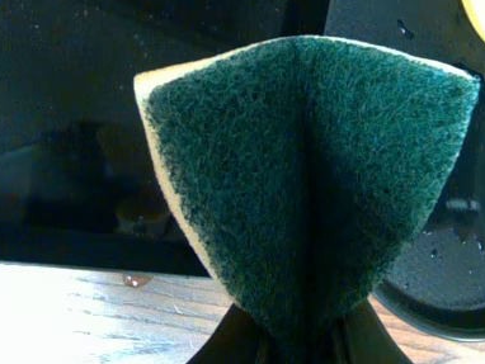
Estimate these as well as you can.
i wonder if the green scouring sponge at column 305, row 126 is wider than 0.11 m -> no
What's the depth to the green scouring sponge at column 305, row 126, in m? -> Maybe 0.08 m.
